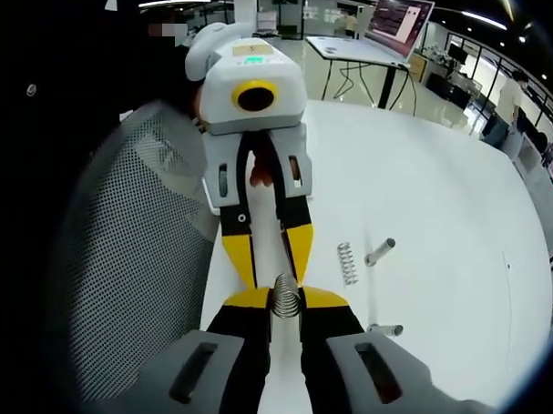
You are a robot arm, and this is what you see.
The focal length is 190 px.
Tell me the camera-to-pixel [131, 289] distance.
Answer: Around 14.2 cm.
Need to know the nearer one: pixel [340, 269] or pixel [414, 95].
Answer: Pixel [340, 269].
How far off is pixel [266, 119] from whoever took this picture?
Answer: Around 12.6 cm.
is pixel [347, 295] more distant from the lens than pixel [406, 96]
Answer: No.
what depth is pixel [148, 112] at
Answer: Around 17.2 cm.
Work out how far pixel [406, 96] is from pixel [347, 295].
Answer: Around 348.5 cm.
